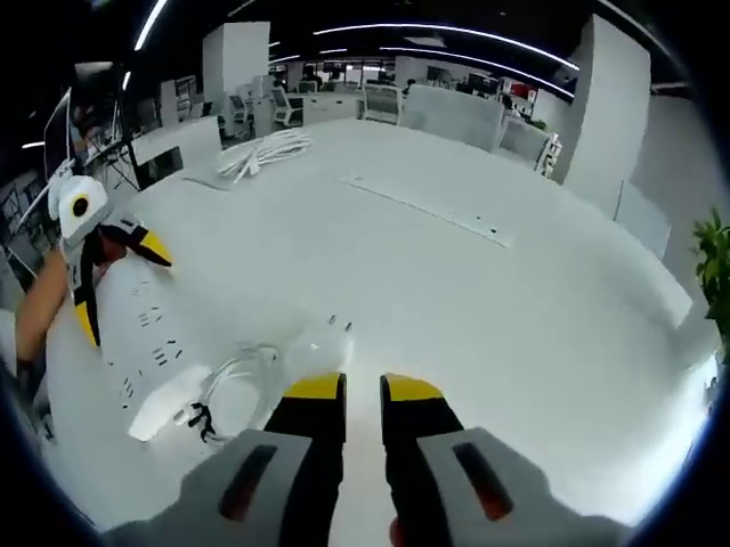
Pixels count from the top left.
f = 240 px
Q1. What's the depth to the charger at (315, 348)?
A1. 16.7cm

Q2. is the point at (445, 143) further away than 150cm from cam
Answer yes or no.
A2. no

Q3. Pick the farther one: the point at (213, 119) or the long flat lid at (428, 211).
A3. the point at (213, 119)

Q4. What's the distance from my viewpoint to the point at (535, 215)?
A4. 35.5cm

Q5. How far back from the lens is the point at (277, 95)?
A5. 254.2cm

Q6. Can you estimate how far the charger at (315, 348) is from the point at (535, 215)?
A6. 43.0cm

